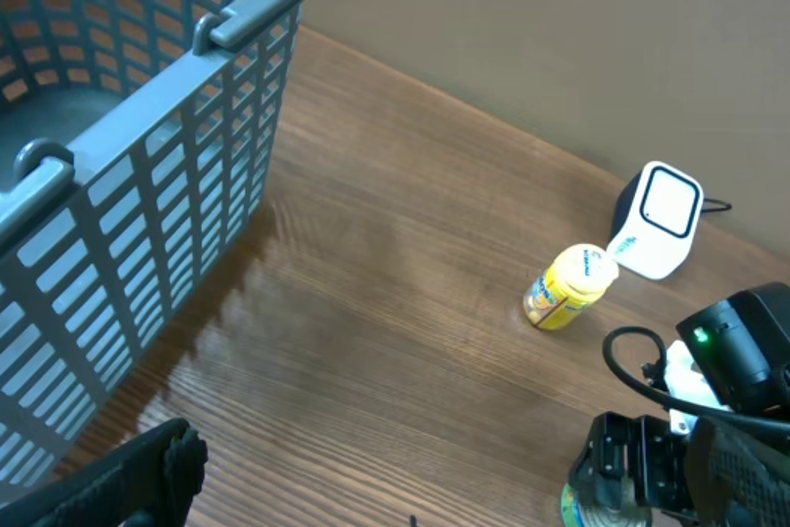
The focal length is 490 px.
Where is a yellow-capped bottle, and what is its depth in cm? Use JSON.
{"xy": [572, 285], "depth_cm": 46.2}
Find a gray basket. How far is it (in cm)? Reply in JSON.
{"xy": [101, 223], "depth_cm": 22.7}
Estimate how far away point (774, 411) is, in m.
0.285
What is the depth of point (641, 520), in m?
0.420
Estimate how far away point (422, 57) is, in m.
0.694
